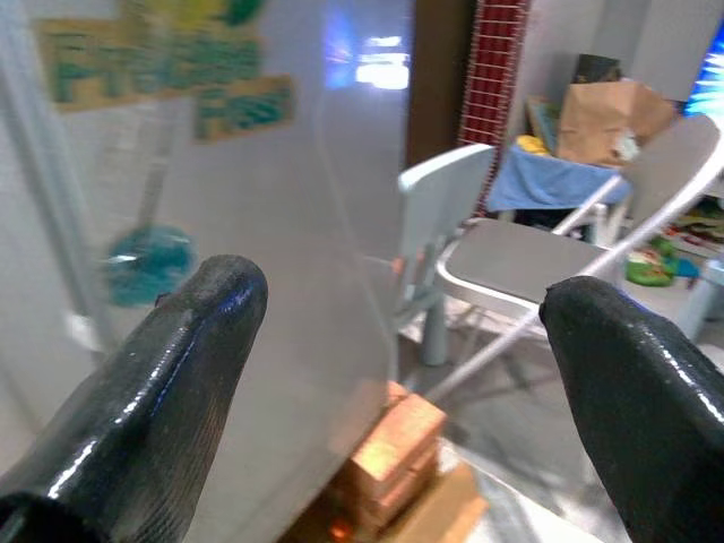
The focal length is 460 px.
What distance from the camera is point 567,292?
3.74 inches

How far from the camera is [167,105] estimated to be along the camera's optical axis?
1.023 feet

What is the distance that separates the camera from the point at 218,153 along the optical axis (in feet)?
1.17

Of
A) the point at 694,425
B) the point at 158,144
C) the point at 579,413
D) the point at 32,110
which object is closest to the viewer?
the point at 694,425

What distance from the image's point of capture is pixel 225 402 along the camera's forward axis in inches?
3.27

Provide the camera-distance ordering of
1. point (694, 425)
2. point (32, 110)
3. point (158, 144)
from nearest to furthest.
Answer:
point (694, 425) < point (32, 110) < point (158, 144)

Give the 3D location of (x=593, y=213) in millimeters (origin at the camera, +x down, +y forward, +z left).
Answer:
(-131, 1070, -547)

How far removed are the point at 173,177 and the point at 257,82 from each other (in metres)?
0.10

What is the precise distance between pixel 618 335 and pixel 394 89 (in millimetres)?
522

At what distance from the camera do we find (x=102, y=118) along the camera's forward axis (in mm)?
281

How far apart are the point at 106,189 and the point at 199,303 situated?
10.49 inches

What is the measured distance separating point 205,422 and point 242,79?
0.34m

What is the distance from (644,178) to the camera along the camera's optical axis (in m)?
0.87

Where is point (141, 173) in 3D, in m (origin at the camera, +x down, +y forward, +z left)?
(-0.065, 0.313, 0.150)

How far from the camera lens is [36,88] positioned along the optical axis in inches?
9.91

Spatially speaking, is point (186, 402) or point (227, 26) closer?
point (186, 402)

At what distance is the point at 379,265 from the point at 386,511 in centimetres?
44.4

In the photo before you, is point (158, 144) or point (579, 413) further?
point (158, 144)

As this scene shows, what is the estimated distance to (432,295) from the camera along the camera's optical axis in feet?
3.43

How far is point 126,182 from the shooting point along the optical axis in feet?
1.00

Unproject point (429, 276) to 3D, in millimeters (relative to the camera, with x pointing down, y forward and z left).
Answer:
(16, 984, -147)

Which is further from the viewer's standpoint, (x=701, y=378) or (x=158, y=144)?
(x=158, y=144)
